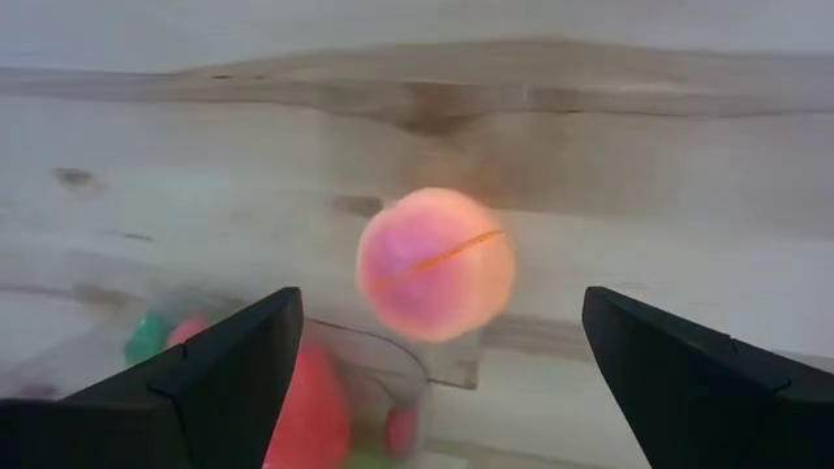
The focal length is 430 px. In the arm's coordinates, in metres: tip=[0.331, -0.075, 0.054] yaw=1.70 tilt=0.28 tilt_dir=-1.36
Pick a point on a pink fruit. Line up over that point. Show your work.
Pink fruit: pixel (435, 265)
Going straight down, the gripper lands at: (469, 271)
Gap right in the picture ~ -0.010 m
Gap up in the picture ~ 0.001 m
Picture right, in the arm's axes = (cos(yaw), sin(yaw)) = (cos(1.70), sin(1.70)) = (-0.129, 0.992)
Picture up, in the arm's axes = (-sin(yaw), cos(yaw)) = (-0.992, -0.129)
Move = gap right * picture right + gap up * picture up = -0.010 * (-0.129, 0.992) + 0.001 * (-0.992, -0.129) = (0.000, -0.010) m
Goal = tip + move = (0.331, -0.075) + (0.000, -0.010) = (0.331, -0.085) m
Distance to move = sqrt(0.000**2 + (-0.010)**2) = 0.010 m
Already lined up (within 0.02 m)? 0.010 < 0.02, so yes
